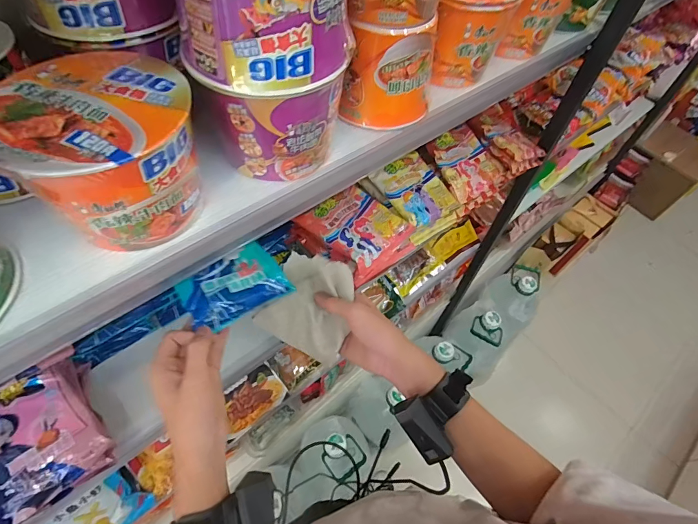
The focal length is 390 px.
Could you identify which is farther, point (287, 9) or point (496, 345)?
point (496, 345)

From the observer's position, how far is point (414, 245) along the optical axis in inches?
25.90

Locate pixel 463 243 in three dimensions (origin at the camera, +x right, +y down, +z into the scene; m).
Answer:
(0.327, -0.054, 1.104)

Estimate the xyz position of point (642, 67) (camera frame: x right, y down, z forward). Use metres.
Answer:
(0.778, -0.516, 1.023)

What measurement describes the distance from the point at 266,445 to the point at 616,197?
2.05 meters

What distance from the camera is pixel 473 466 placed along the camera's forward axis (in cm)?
41.3

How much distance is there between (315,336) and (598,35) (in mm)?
687

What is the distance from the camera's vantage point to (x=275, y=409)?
2.759ft

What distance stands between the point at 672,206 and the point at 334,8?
2720 millimetres

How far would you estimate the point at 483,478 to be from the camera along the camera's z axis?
0.41 meters

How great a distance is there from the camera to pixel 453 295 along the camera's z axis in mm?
1356

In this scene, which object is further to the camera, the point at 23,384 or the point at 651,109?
the point at 651,109

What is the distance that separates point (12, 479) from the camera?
42.3cm

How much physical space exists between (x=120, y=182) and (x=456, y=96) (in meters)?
0.43

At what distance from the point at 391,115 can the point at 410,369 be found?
29.7 cm

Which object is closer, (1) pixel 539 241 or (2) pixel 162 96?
(2) pixel 162 96

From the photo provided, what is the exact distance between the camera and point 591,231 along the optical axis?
1.79 metres

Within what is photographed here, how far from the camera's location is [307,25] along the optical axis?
28.0 cm

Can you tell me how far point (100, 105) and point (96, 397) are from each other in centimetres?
42.5

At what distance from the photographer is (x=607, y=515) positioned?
296 mm

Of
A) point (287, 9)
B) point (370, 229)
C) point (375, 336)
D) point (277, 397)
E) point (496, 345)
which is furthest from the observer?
point (496, 345)

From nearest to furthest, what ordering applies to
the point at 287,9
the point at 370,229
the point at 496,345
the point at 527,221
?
the point at 287,9, the point at 370,229, the point at 496,345, the point at 527,221

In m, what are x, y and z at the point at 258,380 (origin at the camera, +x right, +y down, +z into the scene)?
(-0.196, 0.258, 0.836)
